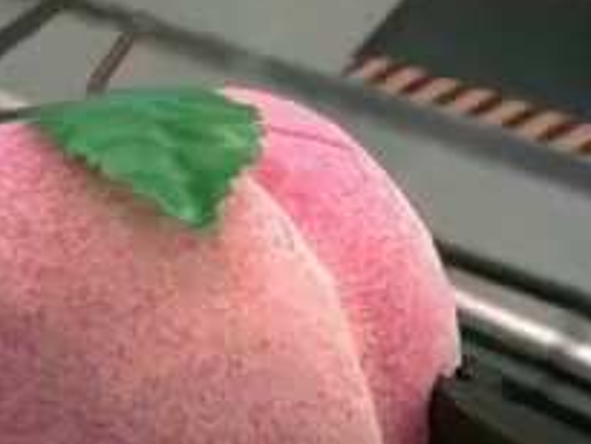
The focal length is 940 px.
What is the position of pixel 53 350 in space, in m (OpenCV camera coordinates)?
(-0.023, 0.012, 0.086)

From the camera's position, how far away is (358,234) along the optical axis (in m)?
0.100

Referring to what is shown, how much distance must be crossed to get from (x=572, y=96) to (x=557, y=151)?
0.476 feet

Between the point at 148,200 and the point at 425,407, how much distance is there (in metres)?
0.037

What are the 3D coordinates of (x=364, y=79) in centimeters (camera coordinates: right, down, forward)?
(11.0, -25.1, 174.5)

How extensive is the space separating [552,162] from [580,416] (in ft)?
4.456

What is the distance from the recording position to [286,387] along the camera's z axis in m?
0.089

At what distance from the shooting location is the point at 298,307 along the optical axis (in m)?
0.091

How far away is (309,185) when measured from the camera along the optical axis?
0.329ft

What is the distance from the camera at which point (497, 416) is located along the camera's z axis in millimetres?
99

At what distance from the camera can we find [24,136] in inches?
3.83

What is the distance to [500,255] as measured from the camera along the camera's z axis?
1468 millimetres

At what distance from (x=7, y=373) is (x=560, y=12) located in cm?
194.1

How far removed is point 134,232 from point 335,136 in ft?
0.098

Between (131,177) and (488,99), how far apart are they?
1671 mm

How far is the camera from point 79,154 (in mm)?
92

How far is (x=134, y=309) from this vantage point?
0.087 m

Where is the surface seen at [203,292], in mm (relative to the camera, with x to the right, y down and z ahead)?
(-9, 7, 89)
